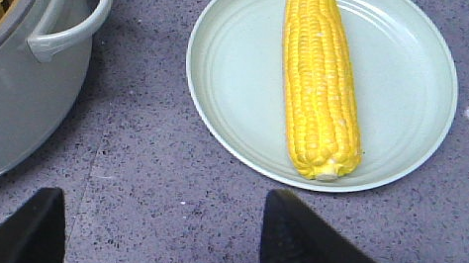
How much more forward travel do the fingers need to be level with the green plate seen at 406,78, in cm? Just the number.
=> 25.6
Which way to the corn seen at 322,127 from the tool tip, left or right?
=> right
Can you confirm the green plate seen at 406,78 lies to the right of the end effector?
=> yes
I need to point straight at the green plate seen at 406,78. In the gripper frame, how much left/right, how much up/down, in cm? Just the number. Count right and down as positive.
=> [18.4, 4.8]
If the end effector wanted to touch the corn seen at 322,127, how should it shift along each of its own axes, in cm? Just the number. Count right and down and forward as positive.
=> [10.2, 6.0, 19.2]
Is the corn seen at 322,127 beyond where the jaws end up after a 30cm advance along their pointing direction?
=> no
